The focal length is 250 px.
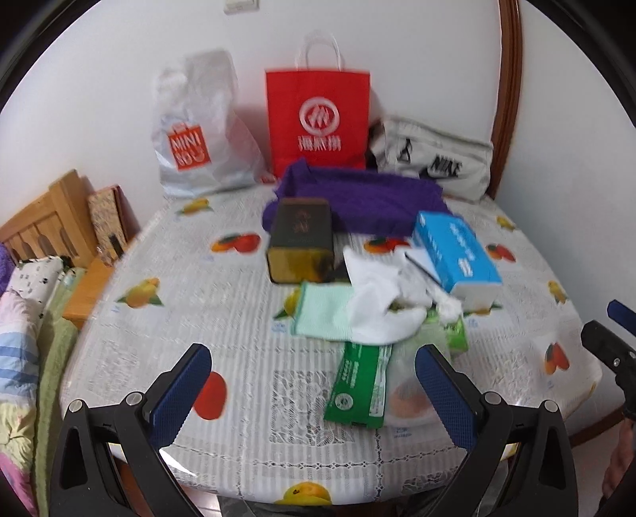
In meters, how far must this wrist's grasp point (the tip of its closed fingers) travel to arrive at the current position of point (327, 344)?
0.135

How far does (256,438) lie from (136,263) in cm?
35.0

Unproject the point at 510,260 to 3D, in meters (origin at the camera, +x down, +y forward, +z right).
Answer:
(-0.031, 0.369, 0.391)

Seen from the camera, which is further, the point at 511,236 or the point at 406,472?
the point at 511,236

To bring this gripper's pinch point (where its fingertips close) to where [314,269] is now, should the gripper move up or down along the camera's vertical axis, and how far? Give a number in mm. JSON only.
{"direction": "up", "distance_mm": 43}

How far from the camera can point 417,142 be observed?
48.1 centimetres

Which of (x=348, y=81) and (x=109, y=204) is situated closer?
(x=348, y=81)

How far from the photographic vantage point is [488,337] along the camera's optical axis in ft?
0.838

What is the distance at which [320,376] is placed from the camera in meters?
0.233

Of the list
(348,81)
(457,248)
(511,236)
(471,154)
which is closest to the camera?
(457,248)

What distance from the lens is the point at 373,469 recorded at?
0.533 ft

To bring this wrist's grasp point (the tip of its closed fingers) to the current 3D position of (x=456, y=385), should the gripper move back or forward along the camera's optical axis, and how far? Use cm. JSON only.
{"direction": "back", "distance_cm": 5.8}

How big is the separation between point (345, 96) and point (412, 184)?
0.259 metres

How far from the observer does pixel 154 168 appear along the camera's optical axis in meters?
0.585

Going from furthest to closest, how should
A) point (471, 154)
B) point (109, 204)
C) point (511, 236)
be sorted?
point (109, 204), point (471, 154), point (511, 236)

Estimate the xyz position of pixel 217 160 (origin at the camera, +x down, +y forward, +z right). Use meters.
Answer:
(-0.237, 0.434, -0.198)

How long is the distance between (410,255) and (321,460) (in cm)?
27.2

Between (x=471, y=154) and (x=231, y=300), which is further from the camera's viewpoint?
(x=471, y=154)

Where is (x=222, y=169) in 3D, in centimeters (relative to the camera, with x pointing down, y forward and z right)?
(-22.6, 45.6, -19.3)

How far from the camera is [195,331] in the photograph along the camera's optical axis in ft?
0.863

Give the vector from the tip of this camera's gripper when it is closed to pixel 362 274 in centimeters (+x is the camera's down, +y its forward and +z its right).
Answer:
(-3.6, 10.3, 4.7)

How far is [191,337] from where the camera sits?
0.846ft

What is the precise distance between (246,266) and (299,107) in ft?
1.215

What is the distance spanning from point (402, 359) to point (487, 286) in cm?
14.7

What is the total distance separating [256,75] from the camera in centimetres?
45.6

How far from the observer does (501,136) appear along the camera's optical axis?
530 millimetres

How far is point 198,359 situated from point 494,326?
349 millimetres
